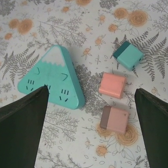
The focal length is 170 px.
Q1. Do I correct left or right to get aligned with the pink square block located at 112,84?
A1. right

Q2. Would the gripper still be short of the pink square block located at 112,84 after advancing 0.04m in the direction it points? True or false?
A2. true

